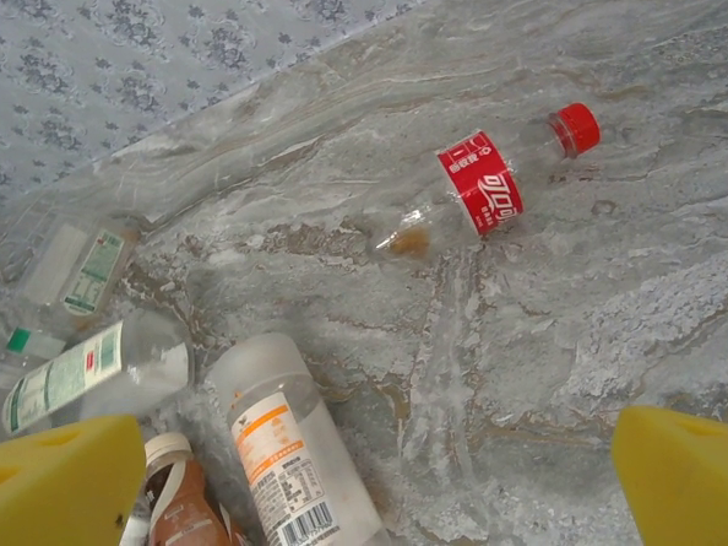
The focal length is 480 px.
how far to strafe and how far to raise or lower to aim at the brown bottle at column 188, row 515
1: left: 108 millimetres, down: 185 millimetres 2: left: 108 millimetres, up: 185 millimetres 3: right: 108 millimetres, up: 185 millimetres 4: right: 108 millimetres, down: 185 millimetres
Answer: 1
How much does the wrist need to advance for the fingertips to be even with the brown bottle at column 188, row 515?
1: 67 millimetres 2: 200 millimetres 3: 116 millimetres 4: 39 millimetres
Answer: 3
